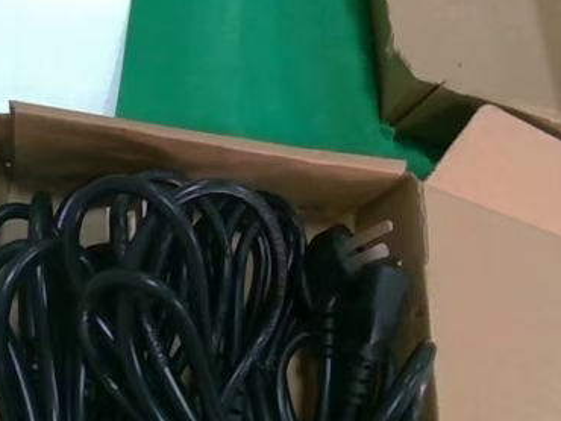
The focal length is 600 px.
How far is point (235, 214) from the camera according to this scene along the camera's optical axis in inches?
10.78

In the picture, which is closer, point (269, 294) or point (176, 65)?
point (269, 294)

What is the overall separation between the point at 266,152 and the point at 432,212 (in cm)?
8.7

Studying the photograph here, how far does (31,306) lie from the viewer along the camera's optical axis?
0.699 ft

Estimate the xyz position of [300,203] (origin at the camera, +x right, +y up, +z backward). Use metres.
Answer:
(0.010, 0.003, -0.306)

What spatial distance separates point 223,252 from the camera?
26.2 cm

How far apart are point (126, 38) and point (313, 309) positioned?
0.173 m

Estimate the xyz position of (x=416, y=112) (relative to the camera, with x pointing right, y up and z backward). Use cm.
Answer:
(7.4, 5.4, -33.7)

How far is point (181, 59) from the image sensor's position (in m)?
0.317

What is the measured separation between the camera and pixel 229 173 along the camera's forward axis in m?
0.272

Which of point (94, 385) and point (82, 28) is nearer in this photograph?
point (94, 385)

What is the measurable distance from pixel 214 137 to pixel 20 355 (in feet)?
0.380

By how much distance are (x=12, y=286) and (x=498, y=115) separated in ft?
0.796

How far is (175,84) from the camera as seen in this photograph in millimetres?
310

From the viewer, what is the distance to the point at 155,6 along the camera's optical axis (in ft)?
1.066

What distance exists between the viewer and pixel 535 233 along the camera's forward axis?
1.092 feet

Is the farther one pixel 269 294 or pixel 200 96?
pixel 200 96
